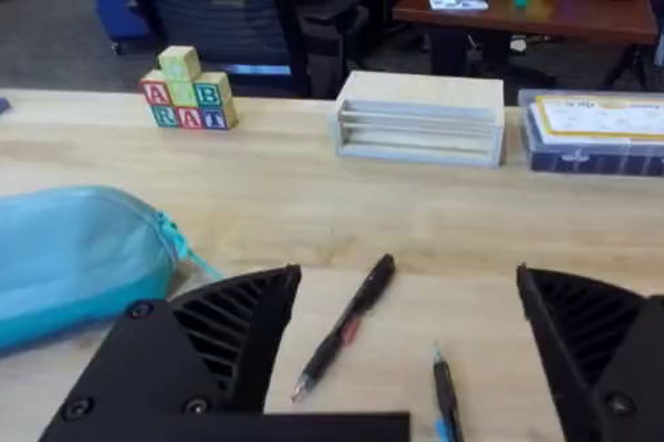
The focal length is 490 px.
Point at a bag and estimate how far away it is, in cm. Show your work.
Pixel: (77, 250)
Opposite edges: (57, 189), (96, 320)
Span in pixels = √((96 − 57)² + (320 − 189)²) = 137 px
Real span ≈ 9.8 cm
Depth = focal length × real span / span in pixels = 490 × 9.8 / 137 = 35.1 cm
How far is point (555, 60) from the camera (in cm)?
293.9
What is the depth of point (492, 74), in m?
2.786
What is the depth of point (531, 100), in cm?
57.9
